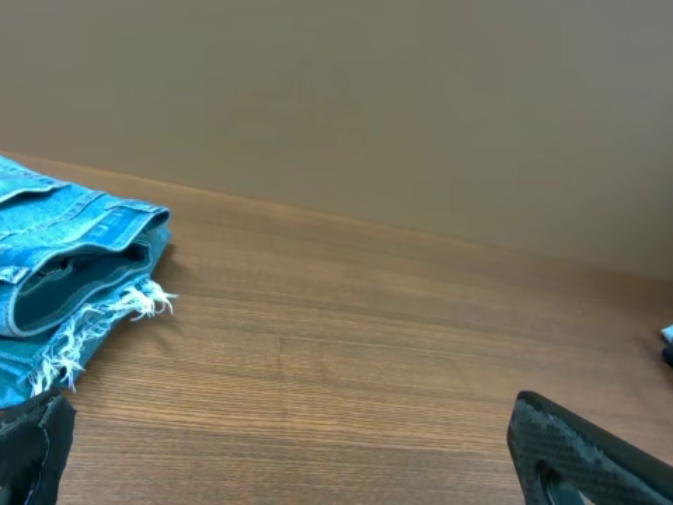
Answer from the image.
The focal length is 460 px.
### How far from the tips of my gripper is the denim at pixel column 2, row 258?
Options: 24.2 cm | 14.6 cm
24.2 cm

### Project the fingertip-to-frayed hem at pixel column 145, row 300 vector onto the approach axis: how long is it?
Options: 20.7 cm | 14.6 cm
20.7 cm

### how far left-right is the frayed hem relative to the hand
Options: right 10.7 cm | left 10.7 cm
left 10.7 cm

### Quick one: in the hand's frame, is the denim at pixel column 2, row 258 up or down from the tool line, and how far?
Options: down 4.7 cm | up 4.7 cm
down 4.7 cm

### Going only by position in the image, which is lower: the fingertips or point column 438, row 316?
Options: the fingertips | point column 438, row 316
the fingertips

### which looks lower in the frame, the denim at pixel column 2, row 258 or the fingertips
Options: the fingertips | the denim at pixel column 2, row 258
the fingertips

